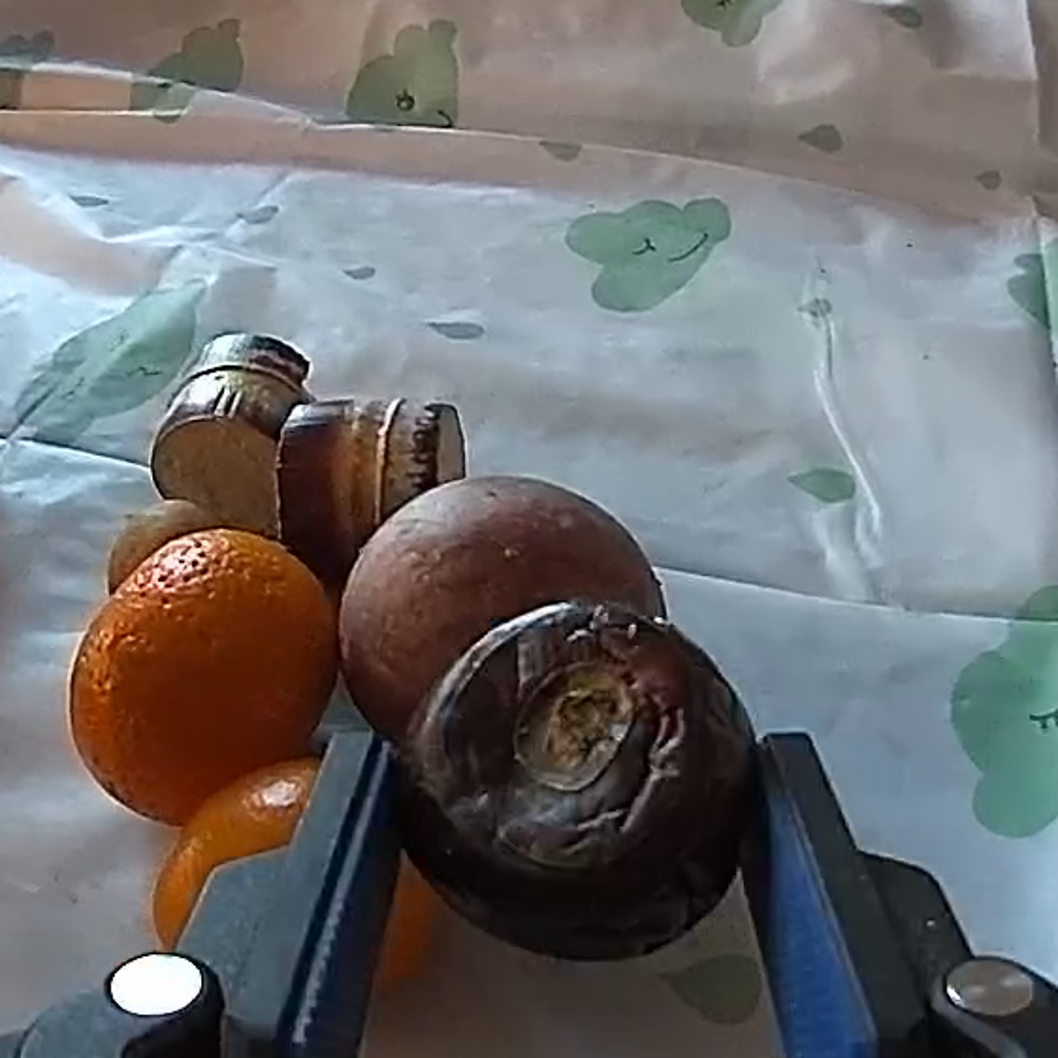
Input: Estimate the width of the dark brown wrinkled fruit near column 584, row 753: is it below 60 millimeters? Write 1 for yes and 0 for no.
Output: 1
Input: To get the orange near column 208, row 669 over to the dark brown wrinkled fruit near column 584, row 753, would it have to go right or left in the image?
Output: Right
